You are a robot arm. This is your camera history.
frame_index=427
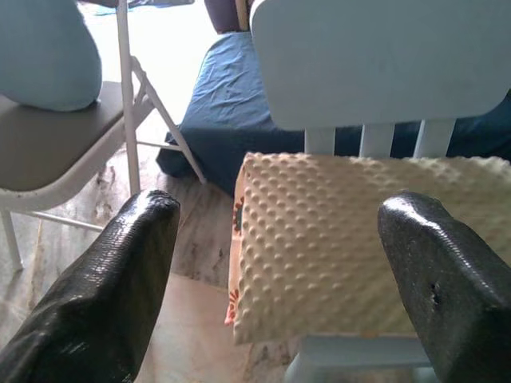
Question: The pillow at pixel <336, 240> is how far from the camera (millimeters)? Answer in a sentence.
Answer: In this image, the depth of the pillow at pixel <336, 240> is roughly 422 mm.

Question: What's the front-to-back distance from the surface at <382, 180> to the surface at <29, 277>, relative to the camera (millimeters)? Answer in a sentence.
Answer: With the surface at <382, 180> set to zero depth, the surface at <29, 277> sits at 436 mm.

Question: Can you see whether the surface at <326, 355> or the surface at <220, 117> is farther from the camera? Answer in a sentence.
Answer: Out of the surface at <326, 355> and the surface at <220, 117>, the one further from the camera is the surface at <220, 117>.

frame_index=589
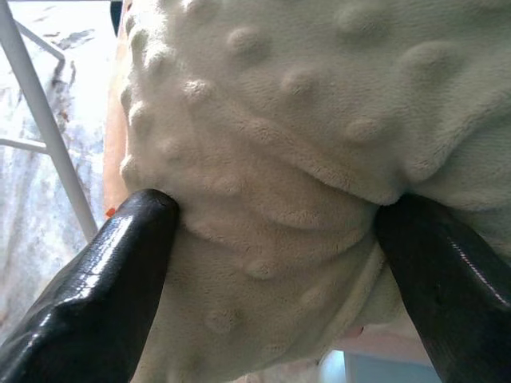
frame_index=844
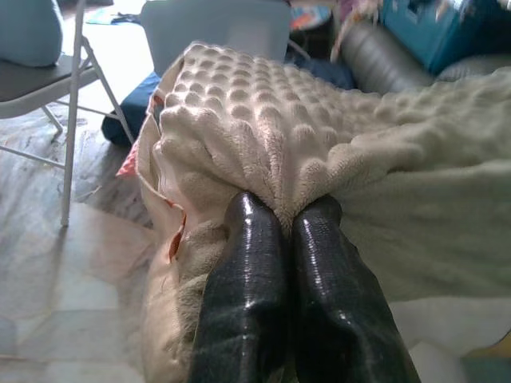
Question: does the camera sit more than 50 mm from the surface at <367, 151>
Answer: Yes.

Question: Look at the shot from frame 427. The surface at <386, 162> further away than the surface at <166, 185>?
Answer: No.

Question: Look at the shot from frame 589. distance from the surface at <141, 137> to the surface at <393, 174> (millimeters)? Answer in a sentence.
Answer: Measured in 3D, the distance from the surface at <141, 137> to the surface at <393, 174> is 70 mm.

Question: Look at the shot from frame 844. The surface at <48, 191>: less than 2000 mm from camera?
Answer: Yes.

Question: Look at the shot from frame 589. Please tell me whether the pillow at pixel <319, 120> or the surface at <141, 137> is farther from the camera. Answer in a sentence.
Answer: When the pillow at pixel <319, 120> and the surface at <141, 137> are compared by camera distance, the farther is the surface at <141, 137>.

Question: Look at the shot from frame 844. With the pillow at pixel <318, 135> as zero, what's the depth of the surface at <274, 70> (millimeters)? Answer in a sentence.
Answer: The extra depth of the surface at <274, 70> over the pillow at pixel <318, 135> is 85 mm.

